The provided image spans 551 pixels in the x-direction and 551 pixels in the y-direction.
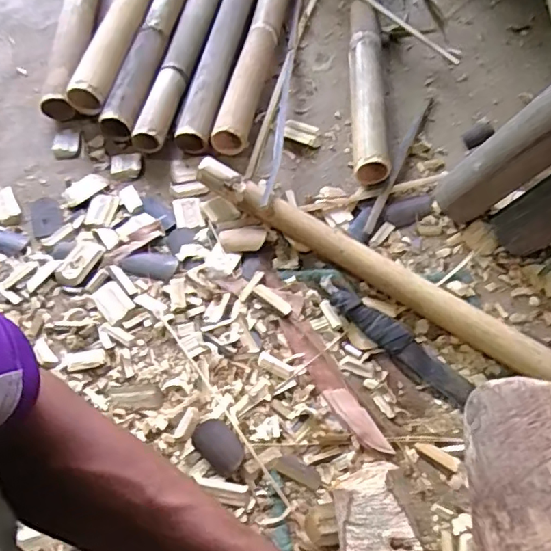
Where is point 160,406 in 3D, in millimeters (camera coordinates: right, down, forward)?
(-130, 148, 596)

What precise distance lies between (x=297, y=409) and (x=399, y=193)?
0.335 meters

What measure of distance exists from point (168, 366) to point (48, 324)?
0.160 m

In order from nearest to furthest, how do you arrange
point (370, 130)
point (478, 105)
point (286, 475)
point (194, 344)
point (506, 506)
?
point (506, 506), point (286, 475), point (194, 344), point (370, 130), point (478, 105)

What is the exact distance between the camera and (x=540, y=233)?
629mm

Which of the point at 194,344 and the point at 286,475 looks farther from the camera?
the point at 194,344

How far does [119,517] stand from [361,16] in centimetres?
82.2

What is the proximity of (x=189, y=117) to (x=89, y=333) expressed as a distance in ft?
1.092

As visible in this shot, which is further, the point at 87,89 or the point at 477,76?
the point at 477,76

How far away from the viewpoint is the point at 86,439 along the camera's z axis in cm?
31.8

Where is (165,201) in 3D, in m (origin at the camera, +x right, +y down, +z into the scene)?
(-0.156, -0.105, 0.746)

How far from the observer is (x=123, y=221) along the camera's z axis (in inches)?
28.42

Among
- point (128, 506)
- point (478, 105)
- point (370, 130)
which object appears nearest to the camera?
point (128, 506)

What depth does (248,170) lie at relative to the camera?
2.573 feet

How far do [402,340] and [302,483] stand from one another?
0.646 ft

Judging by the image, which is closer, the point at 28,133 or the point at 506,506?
the point at 506,506

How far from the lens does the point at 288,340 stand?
0.634 metres

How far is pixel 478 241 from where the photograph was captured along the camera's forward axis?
0.691 metres

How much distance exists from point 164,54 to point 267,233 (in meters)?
0.360

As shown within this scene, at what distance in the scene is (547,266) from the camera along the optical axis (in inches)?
26.32

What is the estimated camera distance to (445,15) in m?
0.930

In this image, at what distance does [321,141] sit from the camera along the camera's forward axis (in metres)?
0.796

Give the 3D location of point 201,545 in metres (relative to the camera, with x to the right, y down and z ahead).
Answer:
(-0.044, 0.161, 0.315)
